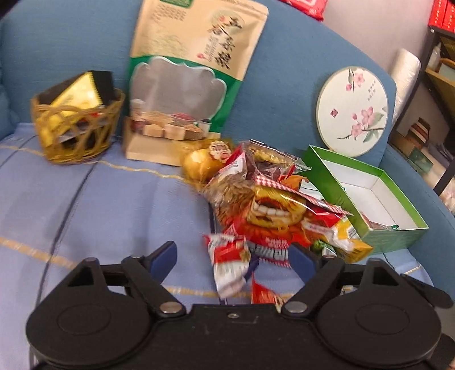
**Please, the length of the small red-and-white packet?
a. 5.4 centimeters b. 9.6 centimeters**
a

**Judging by the image, how wide do you think the small red-and-white packet is?
a. 0.7 centimeters b. 3.3 centimeters c. 2.0 centimeters d. 1.2 centimeters**
b

**Where along the depth axis is the small red-and-white packet, counting from the camera?
a. 8.1 centimeters b. 17.2 centimeters c. 36.8 centimeters d. 3.8 centimeters**
b

**Tell which is farther away: the green box or the blue sofa seat.
a. the green box b. the blue sofa seat**
a

